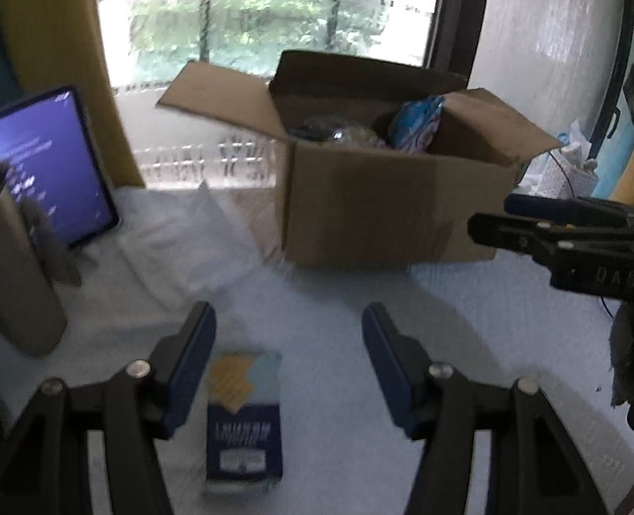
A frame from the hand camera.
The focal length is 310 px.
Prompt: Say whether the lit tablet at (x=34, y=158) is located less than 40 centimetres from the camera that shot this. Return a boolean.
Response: true

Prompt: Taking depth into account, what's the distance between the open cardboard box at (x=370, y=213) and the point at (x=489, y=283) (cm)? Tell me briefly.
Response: approx 20 centimetres

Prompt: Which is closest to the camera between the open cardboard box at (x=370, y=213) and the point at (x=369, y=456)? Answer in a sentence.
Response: The point at (x=369, y=456) is closest.

